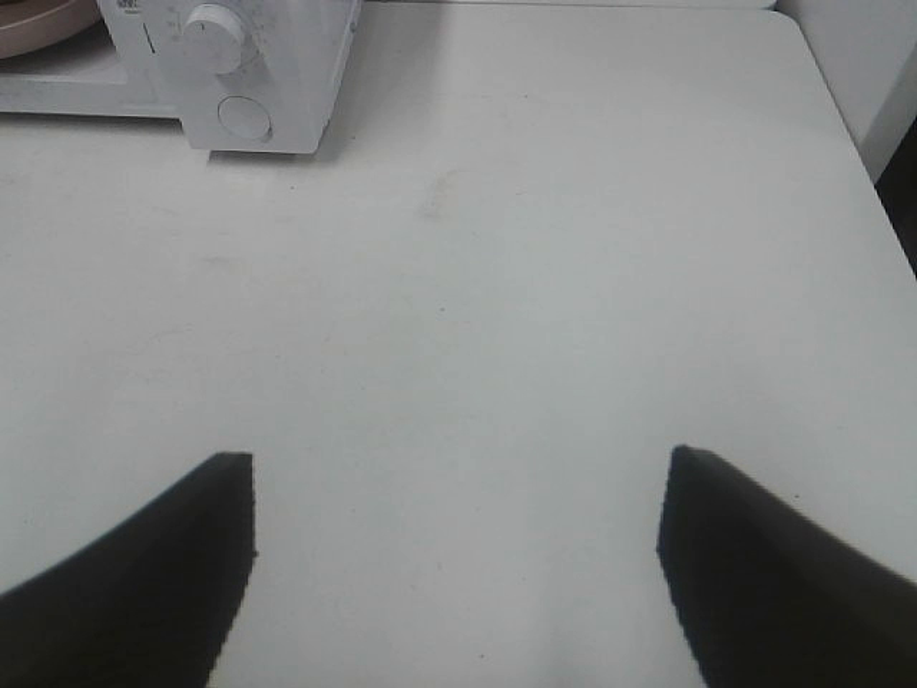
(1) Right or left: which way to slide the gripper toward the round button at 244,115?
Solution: Left, that's it.
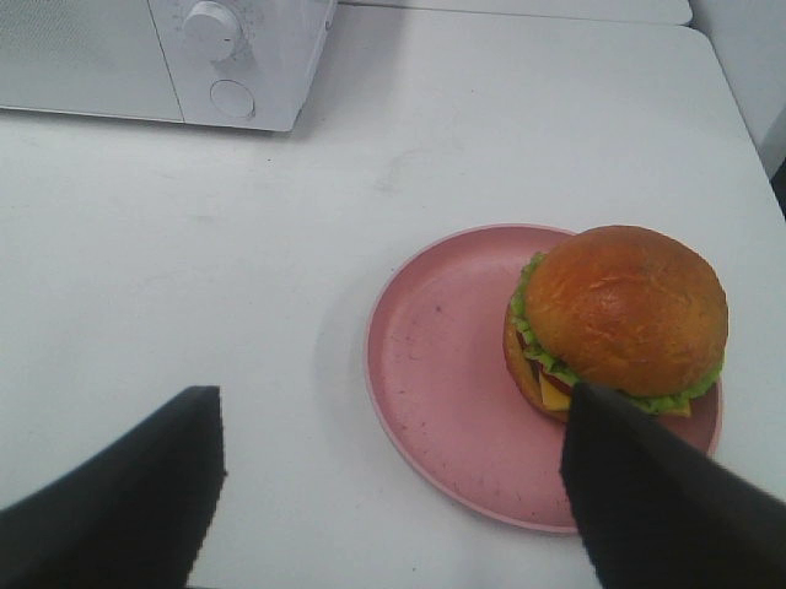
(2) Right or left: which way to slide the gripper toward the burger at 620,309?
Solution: Right, that's it.
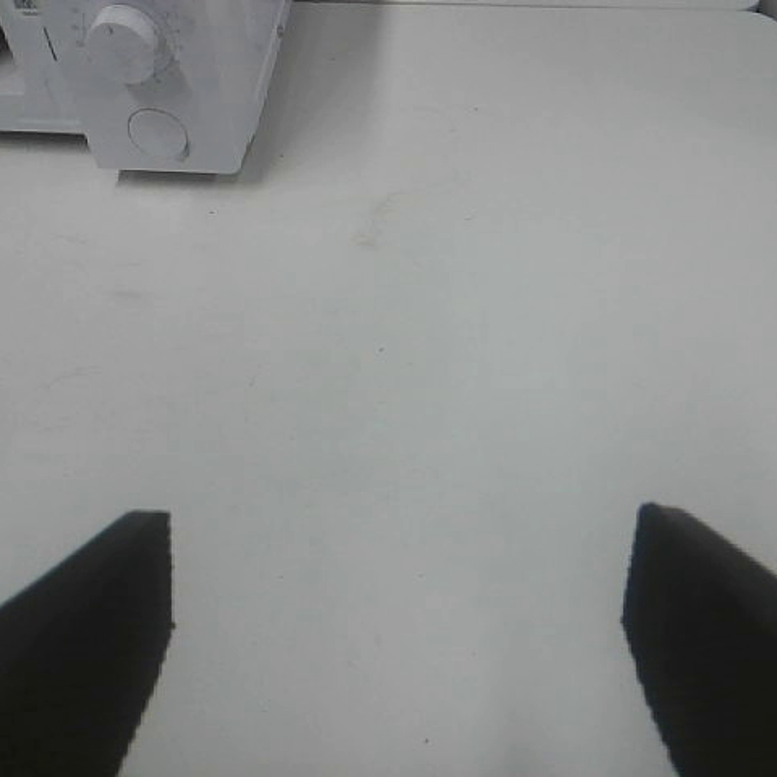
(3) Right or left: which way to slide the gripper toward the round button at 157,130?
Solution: Left, that's it.
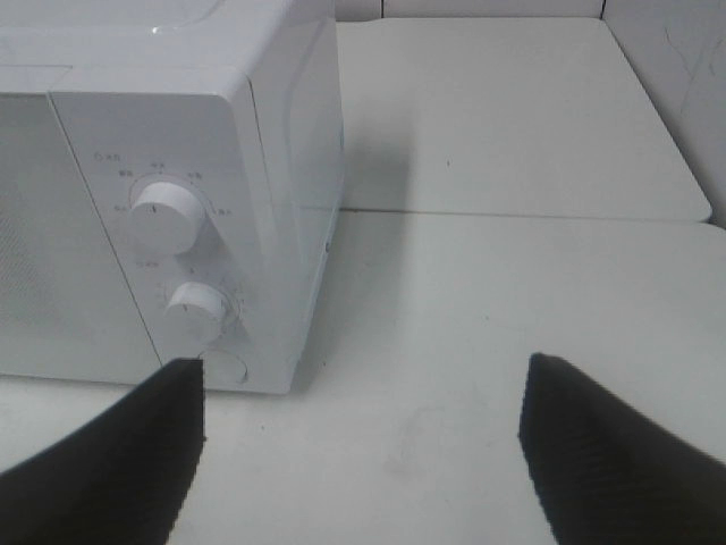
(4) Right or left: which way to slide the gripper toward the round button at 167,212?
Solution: Left, that's it.
